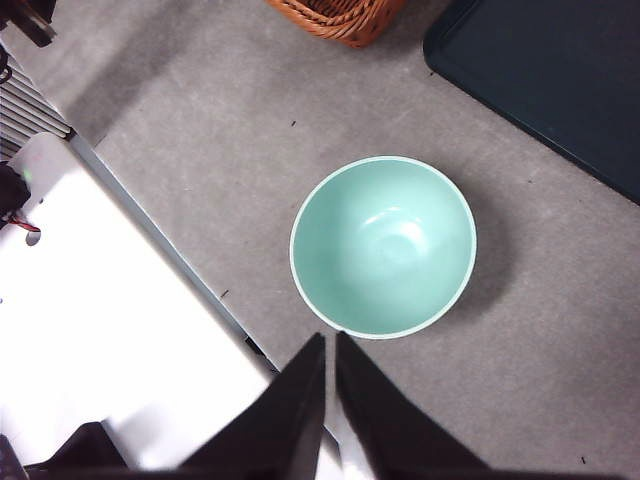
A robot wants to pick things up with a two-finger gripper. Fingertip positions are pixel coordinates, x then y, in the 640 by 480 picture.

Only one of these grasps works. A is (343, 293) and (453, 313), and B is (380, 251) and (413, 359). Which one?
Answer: B

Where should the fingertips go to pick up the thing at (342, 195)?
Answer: [[374, 250], [375, 152]]

